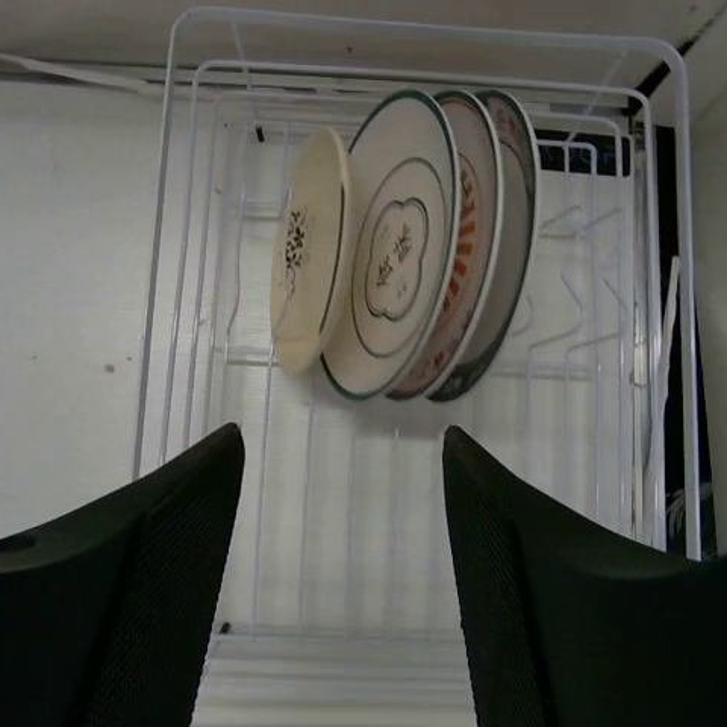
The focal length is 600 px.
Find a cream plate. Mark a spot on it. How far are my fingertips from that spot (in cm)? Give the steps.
Where the fingertips would meet: at (343, 438), depth ≈ 14.9 cm
Cream plate: at (315, 246), depth ≈ 39.0 cm
Ahead = object depth − fingertip depth = 39.0 − 14.9 = 24.1 cm
Right of the fingertips ≈ -2.8 cm
Down from the fingertips ≈ -10.0 cm
Distance = √(ahead² + right² + down²) = √(24.1² + (-2.8)² + (-10.0)²) = 26.2 cm
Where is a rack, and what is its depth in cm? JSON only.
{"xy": [340, 612], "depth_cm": 41.7}
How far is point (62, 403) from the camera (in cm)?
42.7
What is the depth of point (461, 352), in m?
0.293
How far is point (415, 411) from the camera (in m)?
0.436
